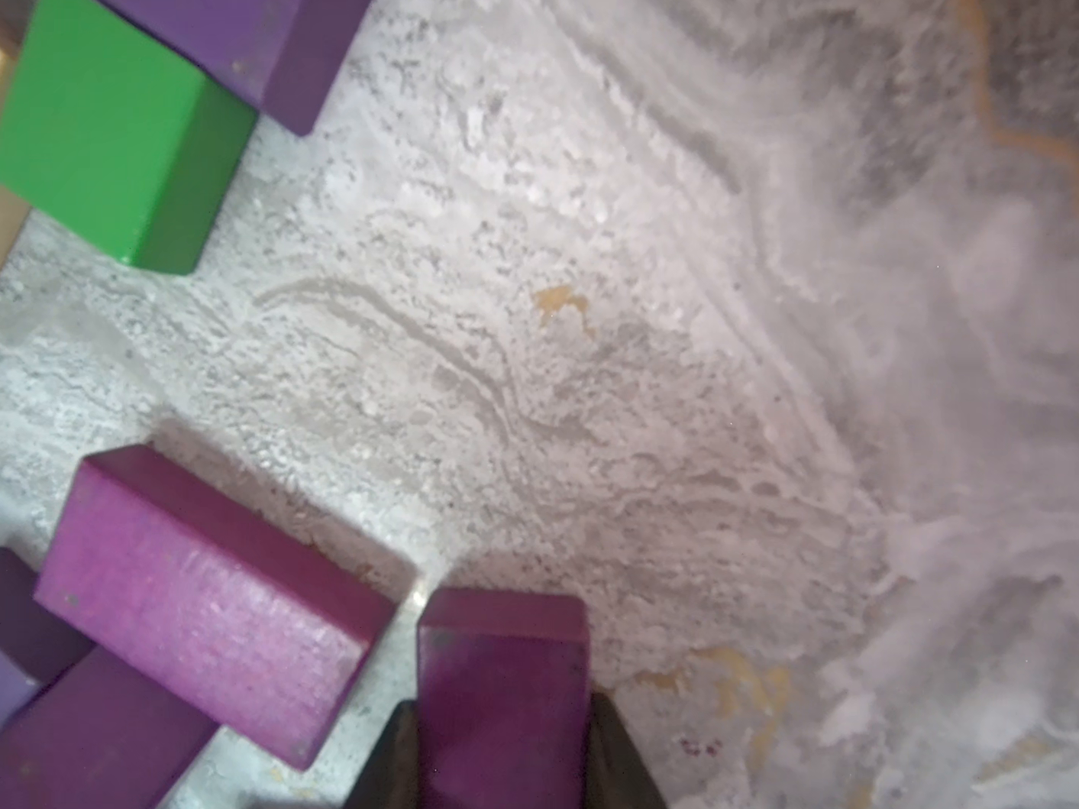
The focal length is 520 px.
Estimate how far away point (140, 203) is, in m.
0.080
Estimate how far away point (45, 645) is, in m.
0.102
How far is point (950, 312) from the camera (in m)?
0.081
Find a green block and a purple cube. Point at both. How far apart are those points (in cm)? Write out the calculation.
Green block: at (124, 135), depth ≈ 7.9 cm
Purple cube: at (501, 645), depth ≈ 8.3 cm
Difference across the image ≈ 9.4 cm
Depth difference = 8.3 − 7.9 = 0.4 cm
Distance = √(difference across the image² + depth difference²) = √(9.4² + 0.4²) = 9.4 cm
